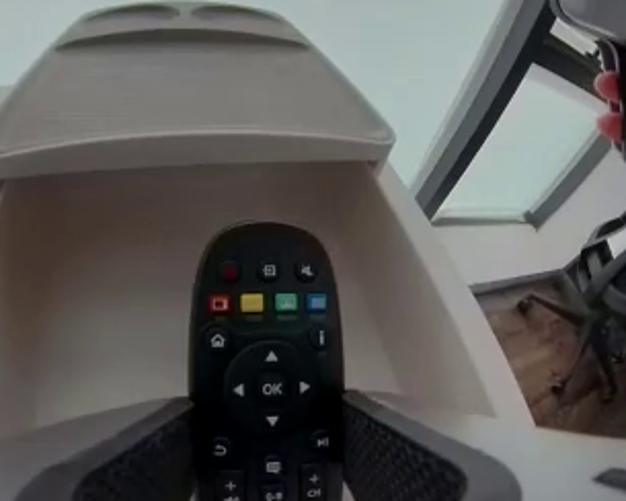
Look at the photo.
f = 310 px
(1) Work out whether the tray lid at pixel (179, 105) or the remote control at pixel (267, 391) is the more distant one.
Solution: tray lid
(2) How far off is point (113, 19) from whoever took this picture? In cm, please. Number only.
Solution: 18.6
(3) If you measured straight from the tray lid at pixel (179, 105) to the remote control at pixel (267, 391) with a ruler, what would you get? In cm, please. Number only.
Solution: 13.5
(4) From where the camera sits, does point (144, 68) lie nearer than point (499, 261)? Write 1 for yes and 0 for no.
Solution: 1
(5) What's the range from the camera to point (499, 243)? In cm, please. Number only.
Solution: 143.1
(6) Looking at this photo, what's the depth of point (58, 144)? In cm, please. Number only.
Solution: 10.1
(7) What's the camera's distance to point (343, 107)? In cm, please. Number only.
Solution: 17.0
